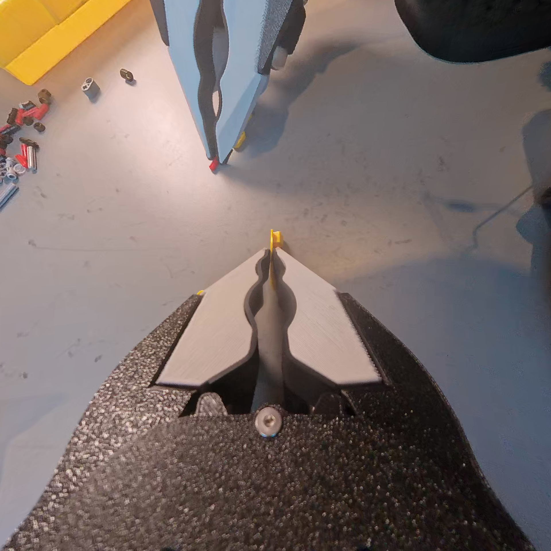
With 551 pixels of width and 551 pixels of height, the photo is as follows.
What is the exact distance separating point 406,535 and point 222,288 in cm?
8.6

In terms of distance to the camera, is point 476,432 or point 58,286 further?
point 58,286

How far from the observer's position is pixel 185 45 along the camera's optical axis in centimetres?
13.7

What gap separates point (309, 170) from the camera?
177 mm

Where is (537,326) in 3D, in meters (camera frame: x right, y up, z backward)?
(0.154, -0.030, -0.136)

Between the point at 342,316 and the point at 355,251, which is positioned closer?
the point at 342,316

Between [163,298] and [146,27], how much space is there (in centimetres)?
28.3

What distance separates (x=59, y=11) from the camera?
0.201 metres

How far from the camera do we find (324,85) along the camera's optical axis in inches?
7.72

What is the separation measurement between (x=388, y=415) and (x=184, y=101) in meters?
0.264

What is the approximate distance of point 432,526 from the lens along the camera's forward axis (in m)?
0.039

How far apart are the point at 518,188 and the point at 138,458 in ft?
0.797

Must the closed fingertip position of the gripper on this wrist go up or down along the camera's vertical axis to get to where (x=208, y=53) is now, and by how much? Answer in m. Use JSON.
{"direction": "up", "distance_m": 0.125}

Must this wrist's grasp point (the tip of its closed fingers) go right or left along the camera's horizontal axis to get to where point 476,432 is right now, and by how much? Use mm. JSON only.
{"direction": "right", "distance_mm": 109}

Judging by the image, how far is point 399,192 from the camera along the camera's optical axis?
0.166 meters

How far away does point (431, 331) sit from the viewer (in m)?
0.140

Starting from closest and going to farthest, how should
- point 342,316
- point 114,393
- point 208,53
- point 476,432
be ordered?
point 114,393, point 342,316, point 476,432, point 208,53

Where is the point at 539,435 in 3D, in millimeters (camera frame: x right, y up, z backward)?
(140, -85, -122)

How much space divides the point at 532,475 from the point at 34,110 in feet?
1.466

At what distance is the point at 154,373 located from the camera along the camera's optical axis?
2.61 inches

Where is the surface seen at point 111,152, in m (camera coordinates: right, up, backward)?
(-0.141, 0.106, -0.198)

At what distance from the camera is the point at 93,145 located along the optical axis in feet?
0.661

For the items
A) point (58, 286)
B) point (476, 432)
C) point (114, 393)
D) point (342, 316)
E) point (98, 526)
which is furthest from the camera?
point (58, 286)

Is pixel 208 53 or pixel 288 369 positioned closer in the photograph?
pixel 288 369

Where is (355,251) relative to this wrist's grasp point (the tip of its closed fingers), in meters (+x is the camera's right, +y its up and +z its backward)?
(0.054, 0.002, -0.005)

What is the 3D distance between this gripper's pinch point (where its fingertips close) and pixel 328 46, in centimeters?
20.4

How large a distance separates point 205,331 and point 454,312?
0.147 m
